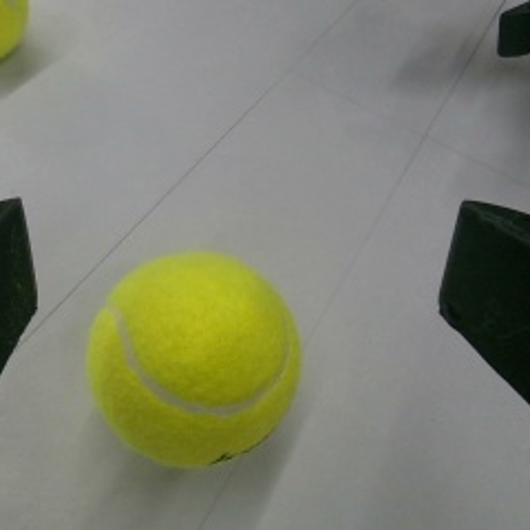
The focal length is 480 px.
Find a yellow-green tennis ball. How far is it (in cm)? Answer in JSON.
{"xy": [193, 345], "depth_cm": 12.4}
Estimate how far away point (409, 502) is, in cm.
16.9
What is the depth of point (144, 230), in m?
0.22
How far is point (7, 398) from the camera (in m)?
0.17
